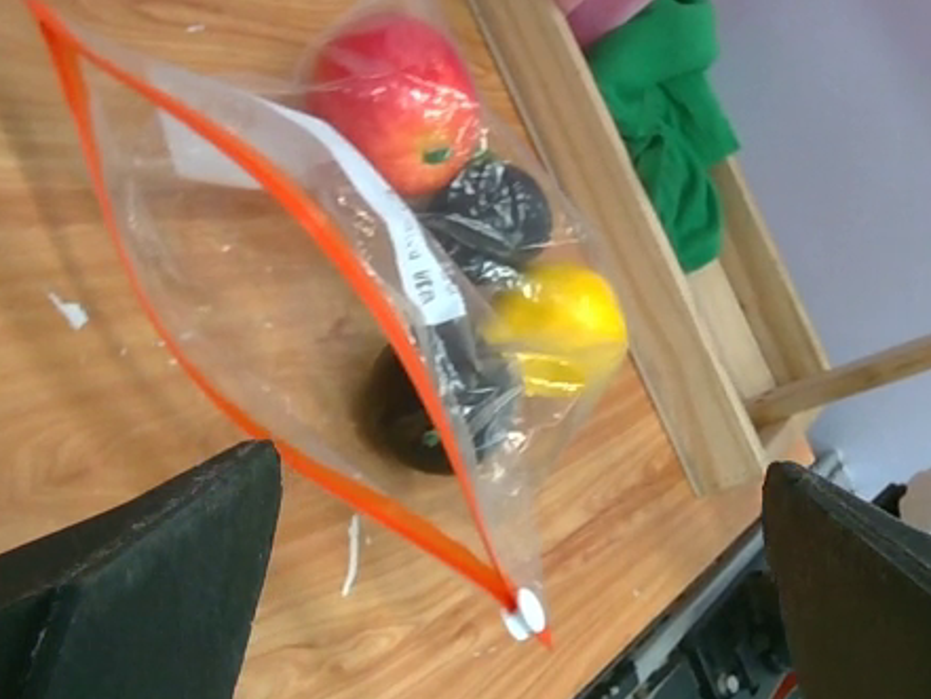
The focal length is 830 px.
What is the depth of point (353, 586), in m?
0.328
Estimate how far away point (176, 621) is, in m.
0.107
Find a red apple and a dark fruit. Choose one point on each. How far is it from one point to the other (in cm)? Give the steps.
Red apple: pixel (393, 87), depth ~ 35.0 cm
Dark fruit: pixel (488, 220), depth ~ 39.8 cm
Offset in the image plane ~ 6.2 cm
Depth offset = 39.8 - 35.0 = 4.8 cm
Distance = sqrt(offset in the image plane**2 + depth offset**2) = sqrt(6.2**2 + 4.8**2) = 7.8 cm
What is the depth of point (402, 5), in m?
0.370
